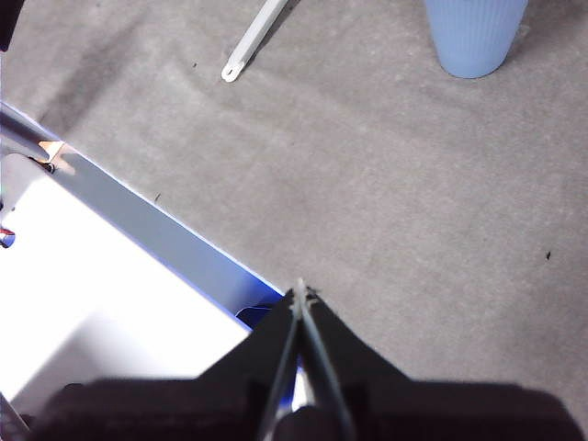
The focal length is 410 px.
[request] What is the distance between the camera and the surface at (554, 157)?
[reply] Roughly 31.4 centimetres
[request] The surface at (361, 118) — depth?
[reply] Roughly 37.6 centimetres
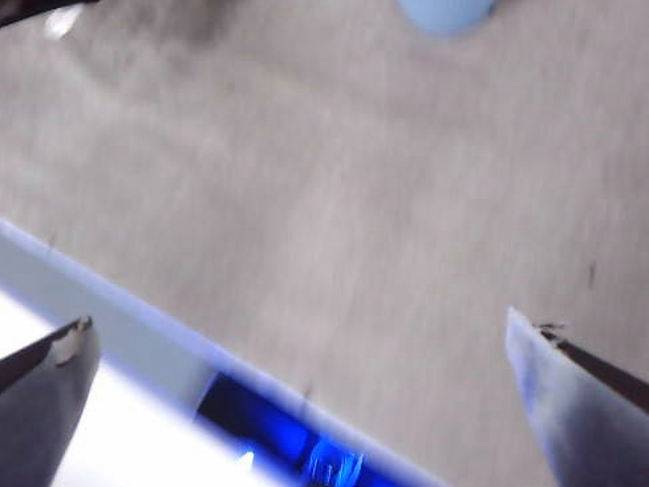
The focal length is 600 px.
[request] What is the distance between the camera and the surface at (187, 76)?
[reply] Roughly 42.1 centimetres
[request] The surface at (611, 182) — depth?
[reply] Roughly 31.4 centimetres
